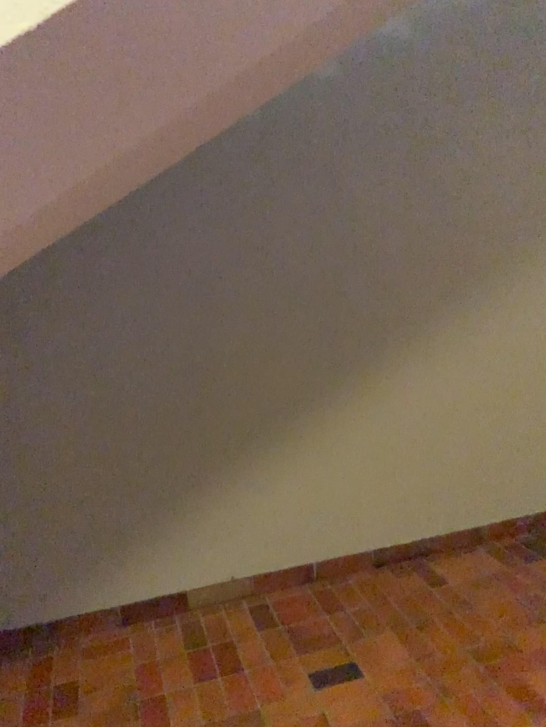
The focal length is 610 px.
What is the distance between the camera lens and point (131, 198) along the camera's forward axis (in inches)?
96.8

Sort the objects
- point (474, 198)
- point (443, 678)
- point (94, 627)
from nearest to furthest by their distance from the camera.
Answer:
point (443, 678) < point (94, 627) < point (474, 198)

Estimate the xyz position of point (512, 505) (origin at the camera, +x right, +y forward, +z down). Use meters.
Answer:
(1.26, 3.20, 0.79)

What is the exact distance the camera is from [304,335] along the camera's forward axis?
2.73 metres

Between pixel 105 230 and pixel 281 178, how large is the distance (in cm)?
76

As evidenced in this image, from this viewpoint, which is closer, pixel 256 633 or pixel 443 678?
pixel 443 678

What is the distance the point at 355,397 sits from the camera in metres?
2.85

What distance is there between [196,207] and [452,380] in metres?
1.47

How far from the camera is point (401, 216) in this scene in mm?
2762

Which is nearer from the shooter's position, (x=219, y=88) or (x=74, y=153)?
(x=74, y=153)

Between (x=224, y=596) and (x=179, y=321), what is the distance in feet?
4.18

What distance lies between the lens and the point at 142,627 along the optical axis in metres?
2.64

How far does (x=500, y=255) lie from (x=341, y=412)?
1086 mm

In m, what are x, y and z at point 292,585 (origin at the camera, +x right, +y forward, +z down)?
(0.10, 2.84, 1.07)

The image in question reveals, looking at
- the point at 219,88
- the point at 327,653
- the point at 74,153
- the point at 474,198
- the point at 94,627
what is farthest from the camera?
the point at 474,198

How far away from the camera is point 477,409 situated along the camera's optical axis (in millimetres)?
3031

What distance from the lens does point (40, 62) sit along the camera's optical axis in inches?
31.9

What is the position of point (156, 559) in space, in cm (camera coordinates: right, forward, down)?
(-51, 271, 91)

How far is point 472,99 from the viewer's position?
2.76 metres

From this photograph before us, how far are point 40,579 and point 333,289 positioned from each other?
1775 millimetres

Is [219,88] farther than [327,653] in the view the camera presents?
No

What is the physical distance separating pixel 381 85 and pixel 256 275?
3.22 ft

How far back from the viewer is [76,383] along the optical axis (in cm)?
249
